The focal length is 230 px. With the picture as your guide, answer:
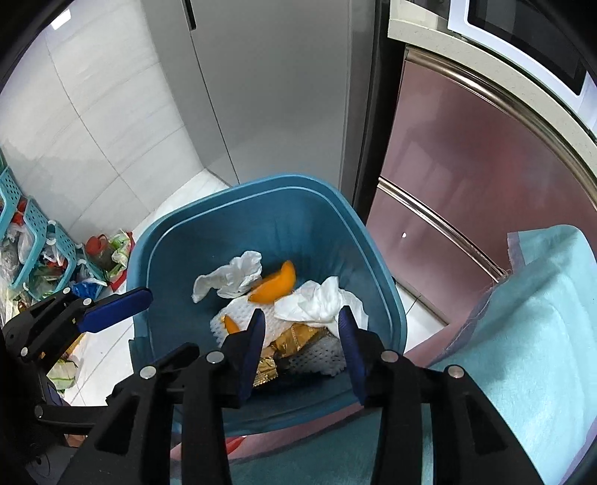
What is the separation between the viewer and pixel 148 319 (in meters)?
0.151

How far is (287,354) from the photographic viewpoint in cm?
22.4

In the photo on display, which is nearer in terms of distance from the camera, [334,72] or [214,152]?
[334,72]

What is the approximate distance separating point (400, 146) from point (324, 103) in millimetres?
181

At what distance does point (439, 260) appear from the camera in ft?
1.745

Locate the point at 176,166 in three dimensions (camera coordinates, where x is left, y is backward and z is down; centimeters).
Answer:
(72.9, -113.8, -54.1)

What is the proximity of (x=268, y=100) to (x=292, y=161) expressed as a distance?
18.5 centimetres

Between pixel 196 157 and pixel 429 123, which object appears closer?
pixel 429 123

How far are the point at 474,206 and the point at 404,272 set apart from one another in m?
0.375

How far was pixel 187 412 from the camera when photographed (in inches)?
1.85

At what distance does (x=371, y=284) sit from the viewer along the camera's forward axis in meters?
0.174

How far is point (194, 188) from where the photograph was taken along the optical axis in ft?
4.103

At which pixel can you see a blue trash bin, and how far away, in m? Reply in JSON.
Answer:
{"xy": [339, 233], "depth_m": 0.209}

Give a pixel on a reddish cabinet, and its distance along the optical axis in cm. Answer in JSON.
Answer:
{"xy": [466, 149], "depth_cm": 29.3}

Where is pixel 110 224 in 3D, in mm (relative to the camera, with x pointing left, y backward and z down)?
(1096, -986, -193)

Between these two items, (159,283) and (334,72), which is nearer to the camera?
(159,283)

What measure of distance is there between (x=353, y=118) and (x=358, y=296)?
1.167 feet

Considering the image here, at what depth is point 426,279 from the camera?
0.627 m

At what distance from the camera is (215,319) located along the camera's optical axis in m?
0.259

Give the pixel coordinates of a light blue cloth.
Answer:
(529, 317)
